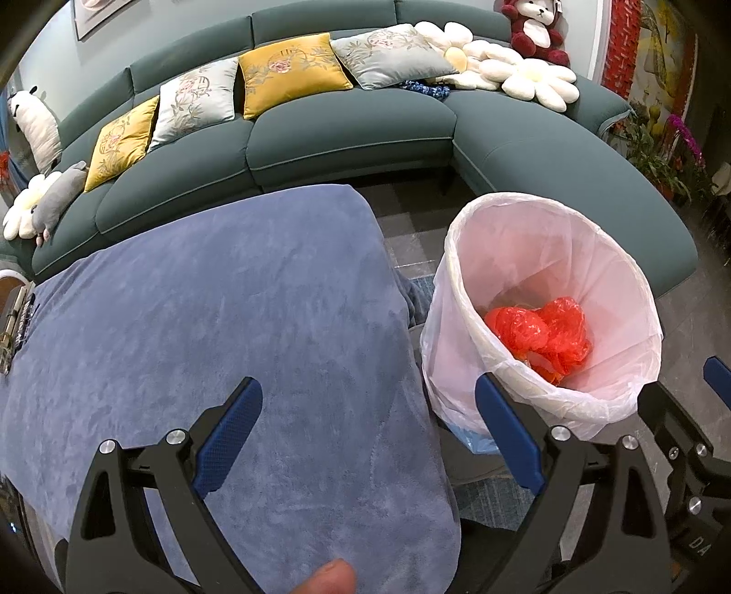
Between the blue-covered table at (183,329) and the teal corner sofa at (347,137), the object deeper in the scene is the teal corner sofa.
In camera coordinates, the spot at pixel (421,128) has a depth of 768 millimetres.
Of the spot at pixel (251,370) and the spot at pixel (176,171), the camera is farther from the spot at pixel (176,171).
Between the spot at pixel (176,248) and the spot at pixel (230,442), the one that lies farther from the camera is the spot at pixel (176,248).
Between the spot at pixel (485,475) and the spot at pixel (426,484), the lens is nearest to the spot at pixel (426,484).
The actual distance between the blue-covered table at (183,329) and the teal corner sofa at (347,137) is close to 723 millimetres.
